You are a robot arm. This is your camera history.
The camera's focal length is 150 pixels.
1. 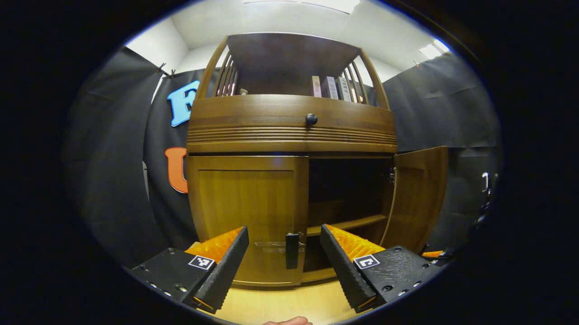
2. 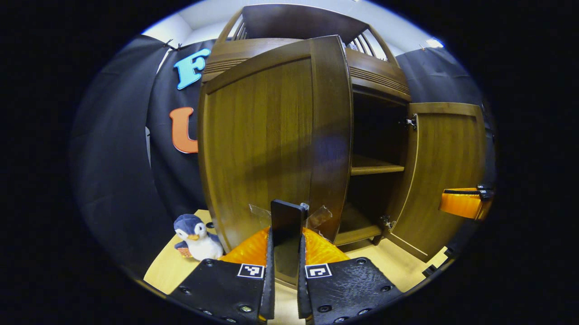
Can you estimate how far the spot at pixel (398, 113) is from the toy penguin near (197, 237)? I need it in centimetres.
71.2 cm.
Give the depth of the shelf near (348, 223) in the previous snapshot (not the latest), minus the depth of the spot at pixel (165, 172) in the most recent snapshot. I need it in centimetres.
-30.4 cm.
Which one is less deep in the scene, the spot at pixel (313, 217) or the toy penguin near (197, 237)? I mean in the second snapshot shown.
The spot at pixel (313, 217).
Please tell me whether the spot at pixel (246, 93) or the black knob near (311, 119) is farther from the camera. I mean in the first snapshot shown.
The spot at pixel (246, 93).
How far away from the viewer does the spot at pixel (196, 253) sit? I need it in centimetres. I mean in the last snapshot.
29.6 cm.
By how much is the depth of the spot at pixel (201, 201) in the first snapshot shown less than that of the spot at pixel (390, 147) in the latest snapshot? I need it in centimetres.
11.7 cm.
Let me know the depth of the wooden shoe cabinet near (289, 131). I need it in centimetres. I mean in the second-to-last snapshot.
28.0 cm.
